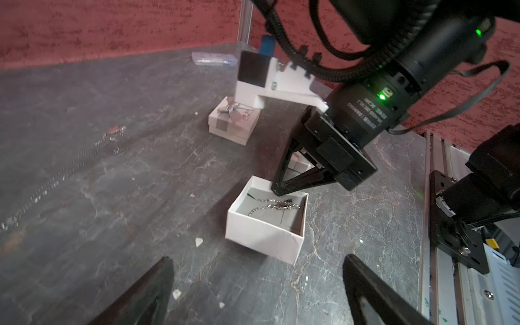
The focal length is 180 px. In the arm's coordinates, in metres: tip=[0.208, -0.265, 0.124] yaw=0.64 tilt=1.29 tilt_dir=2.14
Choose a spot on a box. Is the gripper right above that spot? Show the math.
Box: at (271, 231)
Where the gripper would land: (231, 310)
Offset right in the image ~ 0.027 m
Offset up in the image ~ 0.047 m
Image right, in the arm's axes = (cos(yaw), sin(yaw)) = (cos(0.64), sin(0.64)) = (0.802, 0.597)
Image up, in the arm's axes = (-sin(yaw), cos(yaw)) = (-0.597, 0.802)
Move = offset right * image right + offset up * image up = 0.027 * (0.802, 0.597) + 0.047 * (-0.597, 0.802) = (-0.006, 0.054) m
Goal = tip + move = (0.208, -0.265) + (-0.006, 0.054) = (0.202, -0.211) m
Distance to move = sqrt((-0.006)**2 + 0.054**2) = 0.054 m
Lined up (within 0.02 m)? 0.054 >= 0.02, so no
